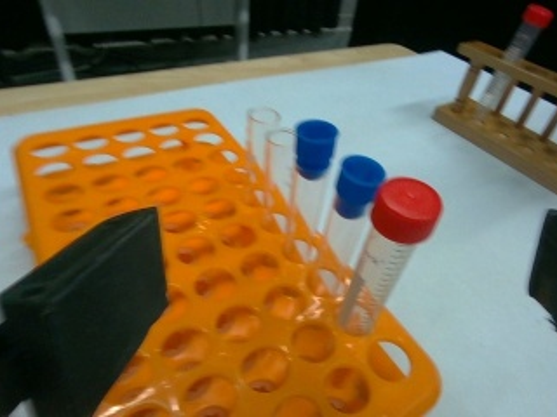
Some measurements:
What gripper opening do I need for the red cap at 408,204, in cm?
1.9 centimetres.
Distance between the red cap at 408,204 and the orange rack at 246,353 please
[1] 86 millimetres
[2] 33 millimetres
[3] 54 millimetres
1
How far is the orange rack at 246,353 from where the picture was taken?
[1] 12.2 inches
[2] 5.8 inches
2
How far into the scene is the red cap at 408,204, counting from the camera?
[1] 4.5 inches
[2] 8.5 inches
1
